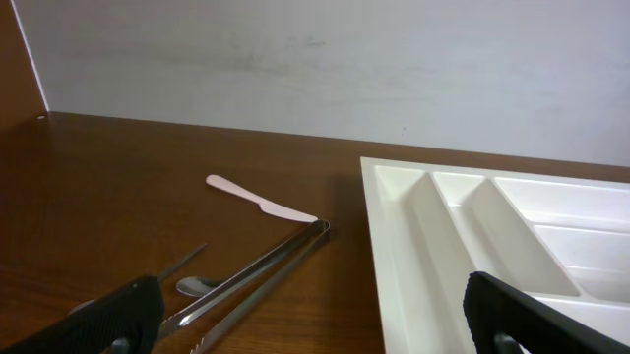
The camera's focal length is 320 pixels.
To face the metal utensil handle at <230, 320> head-on, the hand should translate 71 mm to the left and 151 mm down.
Looking down the gripper's axis, the fingertips are behind the metal utensil handle at <230, 320> by 115 mm.
